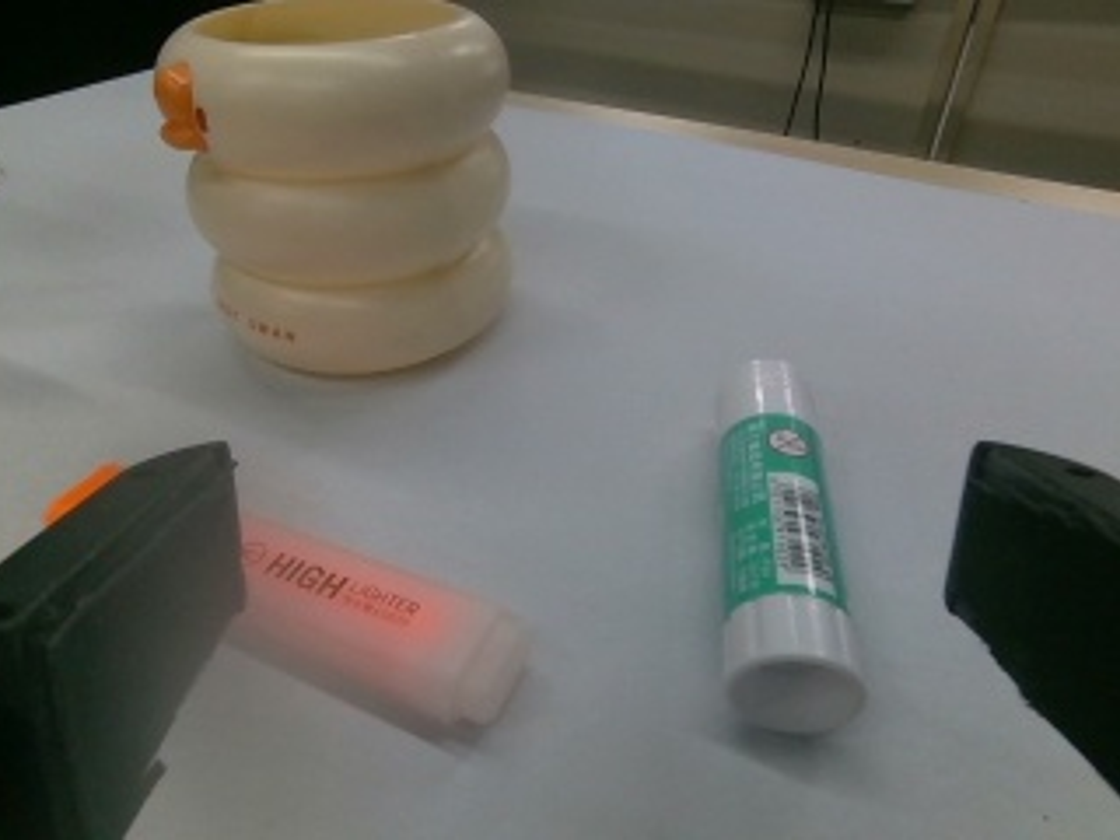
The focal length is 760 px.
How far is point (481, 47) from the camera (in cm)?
21.2
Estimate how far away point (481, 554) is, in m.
0.185
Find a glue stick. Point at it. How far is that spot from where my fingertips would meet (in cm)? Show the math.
Where the fingertips would meet: at (583, 463), depth ~ 11.2 cm
Glue stick: at (796, 684), depth ~ 13.7 cm
Ahead = object depth - fingertip depth = 13.7 - 11.2 = 2.5 cm
Right of the fingertips ~ 4.0 cm
Down from the fingertips ~ 4.1 cm
Total distance = sqrt(ahead**2 + right**2 + down**2) = sqrt(2.5**2 + 4.0**2 + 4.1**2) = 6.2 cm
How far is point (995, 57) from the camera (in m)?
1.246
